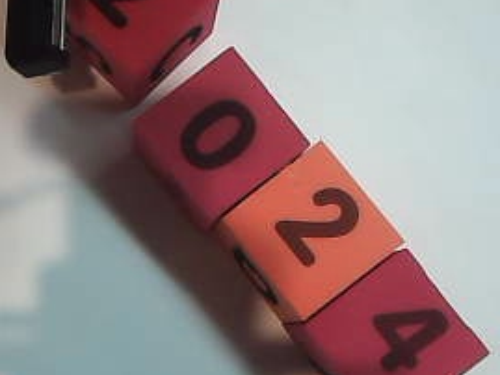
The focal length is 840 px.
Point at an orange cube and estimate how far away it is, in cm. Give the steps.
Location: (307, 232)
Edge pixels: (251, 277), (363, 191)
Size in the image = √((363 - 251)² + (277 - 191)²) = 141 px
Physical size ≈ 5.4 cm
Distance = focal length × physical size / size in the image = 840 × 5.4 / 141 = 32.2 cm
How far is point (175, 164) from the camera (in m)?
0.33
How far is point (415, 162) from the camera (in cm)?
38.0
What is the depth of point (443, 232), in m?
0.38
